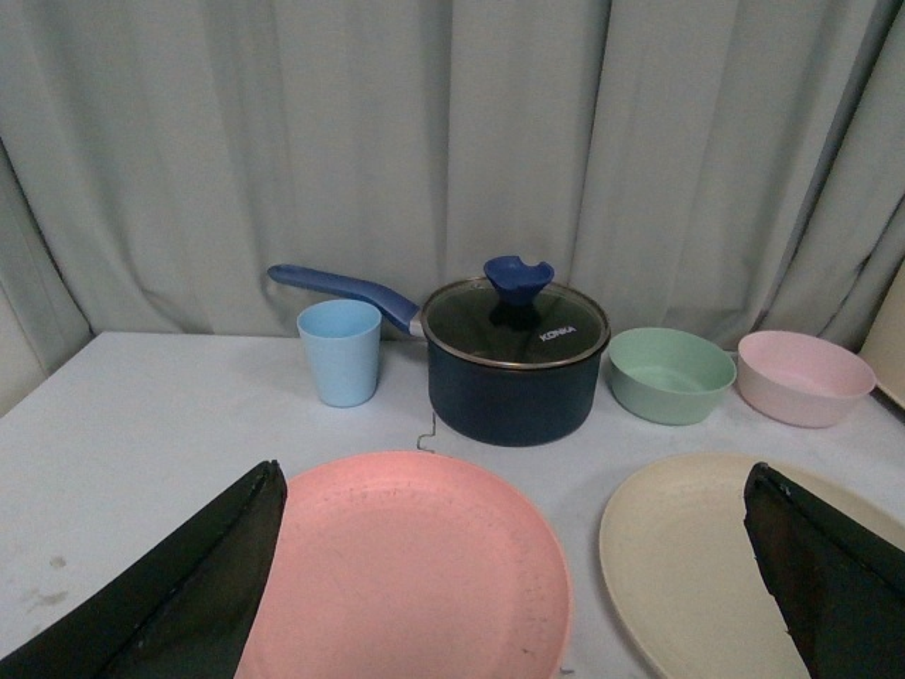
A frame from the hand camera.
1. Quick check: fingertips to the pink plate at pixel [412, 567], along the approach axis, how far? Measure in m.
0.181
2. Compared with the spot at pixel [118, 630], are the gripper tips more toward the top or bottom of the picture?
top
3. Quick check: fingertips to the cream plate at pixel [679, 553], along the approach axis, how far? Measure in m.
0.193
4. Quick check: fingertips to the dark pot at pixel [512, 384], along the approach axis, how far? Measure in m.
0.307
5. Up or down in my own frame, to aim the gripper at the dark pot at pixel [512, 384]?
down
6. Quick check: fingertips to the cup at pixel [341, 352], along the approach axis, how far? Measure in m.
0.356
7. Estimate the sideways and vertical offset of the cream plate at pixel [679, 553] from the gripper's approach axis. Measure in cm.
right by 15.2 and down by 25.5
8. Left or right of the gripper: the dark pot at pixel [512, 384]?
right
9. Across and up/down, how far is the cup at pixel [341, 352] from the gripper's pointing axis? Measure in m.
left by 0.107 and down by 0.186
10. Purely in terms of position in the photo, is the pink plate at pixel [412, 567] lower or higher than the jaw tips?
lower
